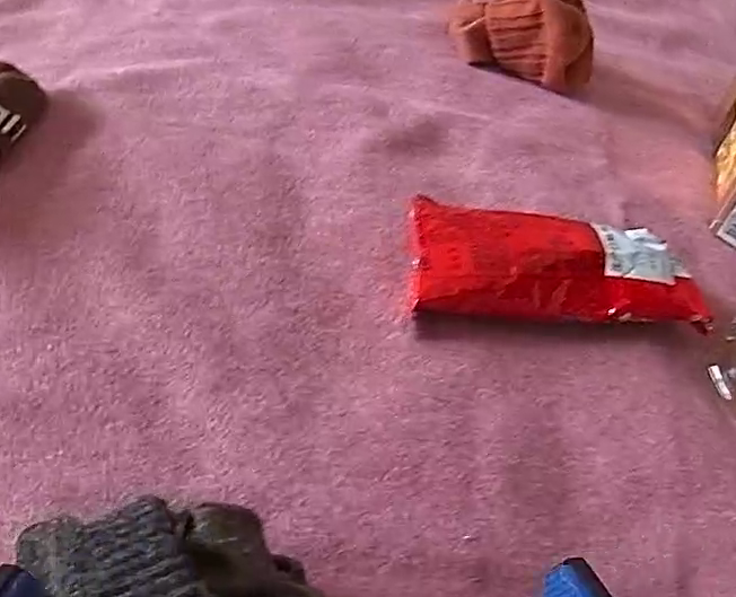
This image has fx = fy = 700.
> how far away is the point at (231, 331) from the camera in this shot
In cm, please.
roughly 19 cm
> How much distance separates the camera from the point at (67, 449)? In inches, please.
roughly 6 in
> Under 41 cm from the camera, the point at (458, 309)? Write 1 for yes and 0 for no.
1
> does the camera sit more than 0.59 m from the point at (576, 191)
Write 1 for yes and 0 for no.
0
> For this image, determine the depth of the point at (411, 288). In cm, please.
roughly 22 cm
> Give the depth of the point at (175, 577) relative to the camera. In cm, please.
roughly 11 cm
